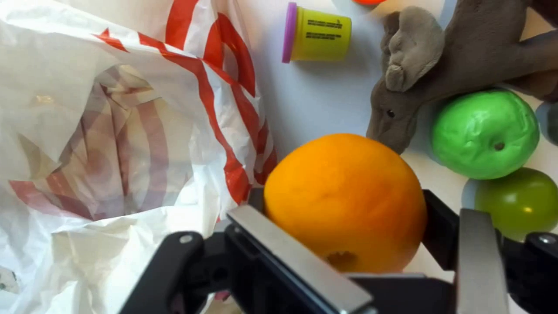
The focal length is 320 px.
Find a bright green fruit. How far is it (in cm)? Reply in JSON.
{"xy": [485, 131], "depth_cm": 25.8}
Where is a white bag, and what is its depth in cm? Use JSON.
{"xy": [134, 124], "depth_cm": 35.0}
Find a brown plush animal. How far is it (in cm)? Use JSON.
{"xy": [485, 58], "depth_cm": 24.8}
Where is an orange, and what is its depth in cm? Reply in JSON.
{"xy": [343, 197], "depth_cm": 12.0}
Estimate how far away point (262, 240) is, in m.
0.098
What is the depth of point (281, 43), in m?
0.314
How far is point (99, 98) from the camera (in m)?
0.331
